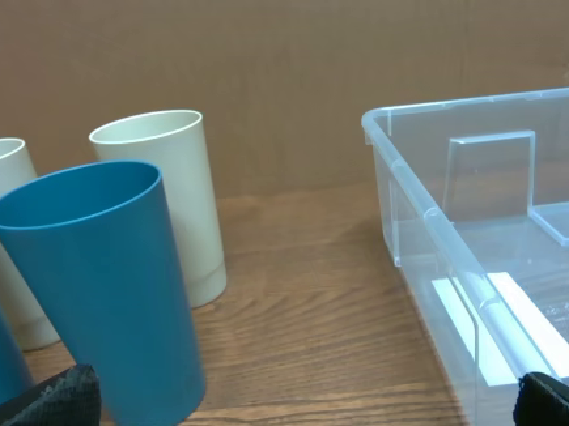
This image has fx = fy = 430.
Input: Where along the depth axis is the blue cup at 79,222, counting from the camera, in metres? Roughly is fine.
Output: 0.20 m.
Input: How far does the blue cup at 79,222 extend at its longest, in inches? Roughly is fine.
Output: 7 in.
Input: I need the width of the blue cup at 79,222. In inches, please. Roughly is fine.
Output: 3 in.
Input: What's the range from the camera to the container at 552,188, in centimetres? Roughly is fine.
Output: 47 cm.
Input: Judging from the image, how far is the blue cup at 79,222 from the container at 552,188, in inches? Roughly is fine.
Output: 18 in.
